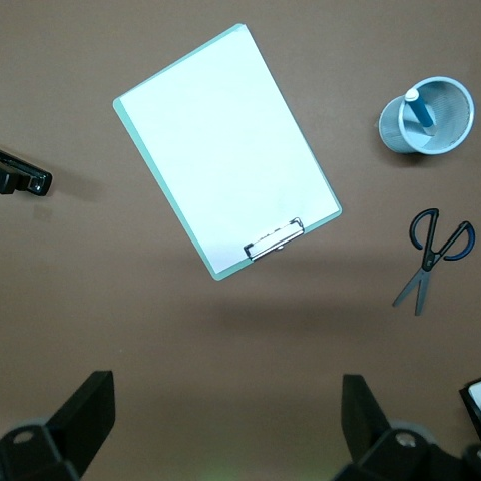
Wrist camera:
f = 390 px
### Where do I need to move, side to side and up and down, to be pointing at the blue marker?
0.19 meters to the right / 0.19 meters up

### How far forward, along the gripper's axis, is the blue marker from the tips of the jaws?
around 0.30 meters

